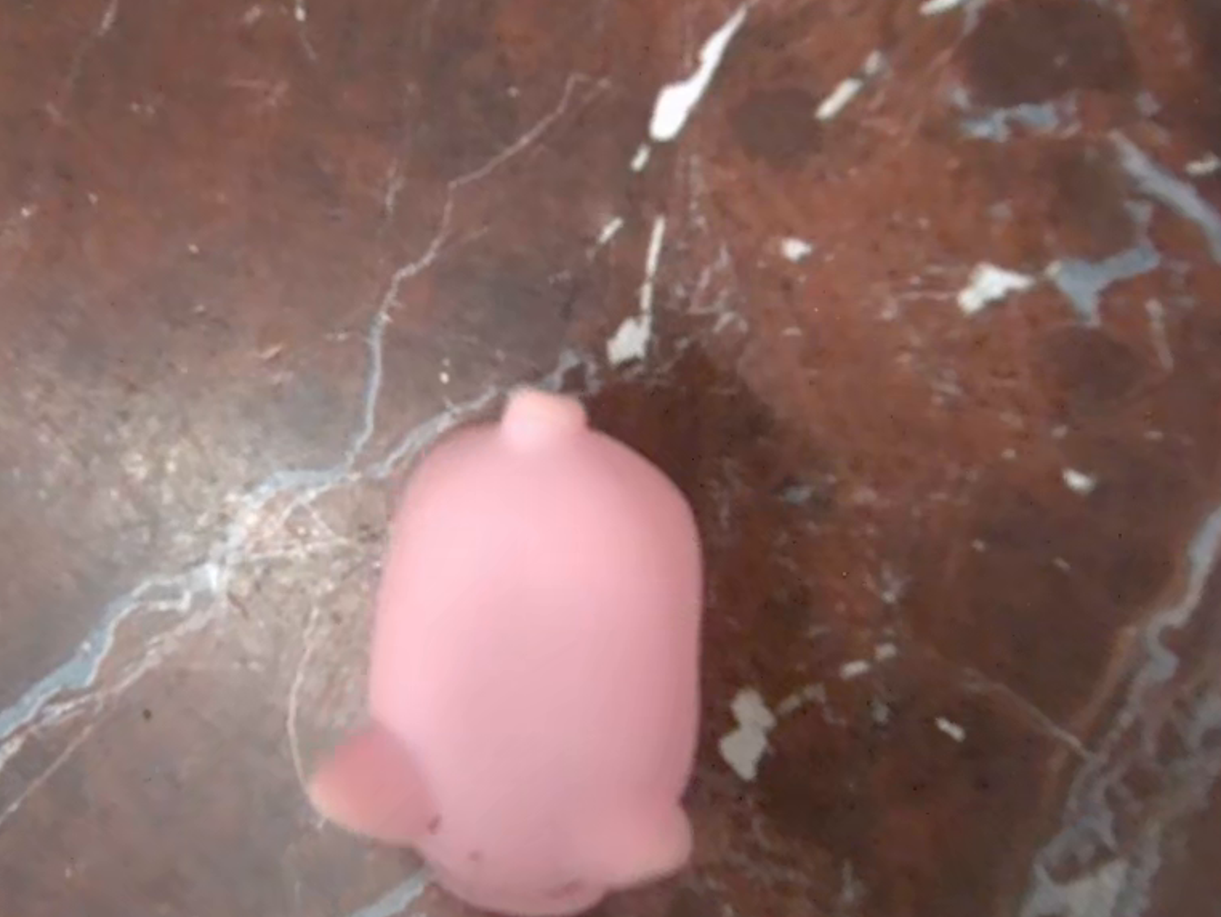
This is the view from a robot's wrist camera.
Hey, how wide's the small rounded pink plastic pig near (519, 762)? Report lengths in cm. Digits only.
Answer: 3.1
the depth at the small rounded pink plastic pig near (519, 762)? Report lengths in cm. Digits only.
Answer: 9.5
